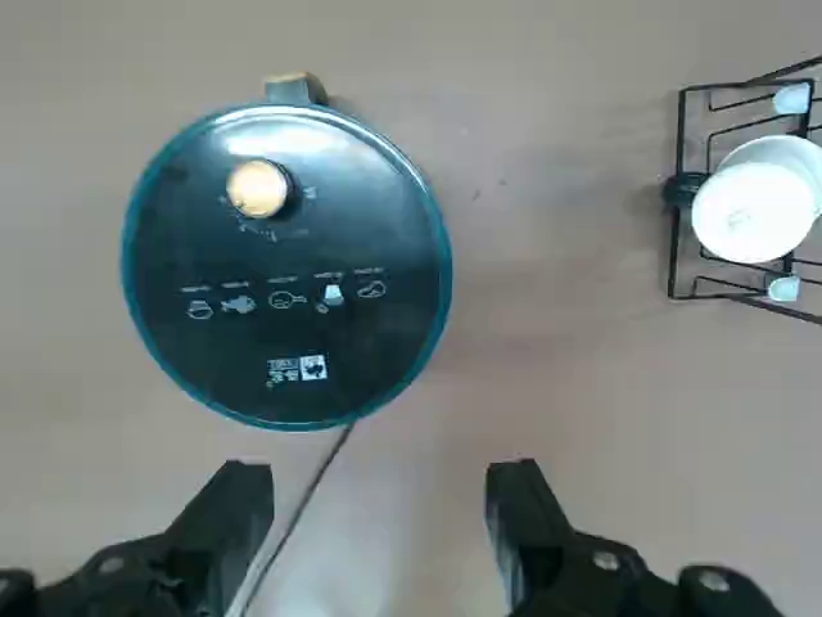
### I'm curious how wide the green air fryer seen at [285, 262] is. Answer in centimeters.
20.9 cm

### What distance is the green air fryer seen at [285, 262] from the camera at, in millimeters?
307 mm

